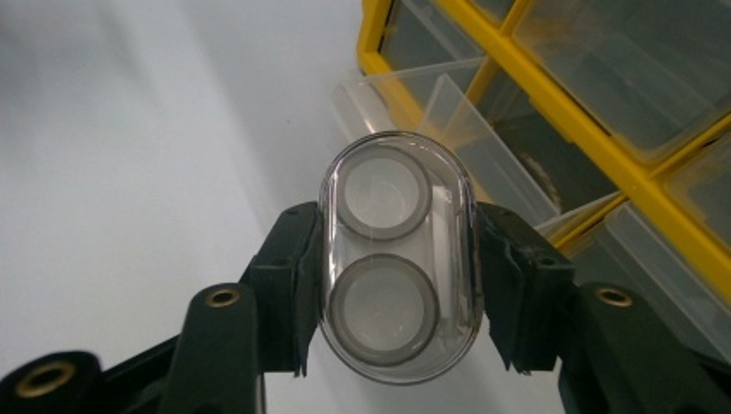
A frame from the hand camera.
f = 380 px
the point at (207, 378) distance to camera: 5 centimetres.
the point at (330, 240) distance to camera: 9 centimetres.
the point at (295, 57) distance to camera: 37 centimetres.
the point at (281, 183) distance to camera: 28 centimetres.
the point at (333, 294) distance to camera: 9 centimetres.
the point at (290, 219) distance to camera: 9 centimetres.
depth of the point at (583, 264): 24 centimetres.
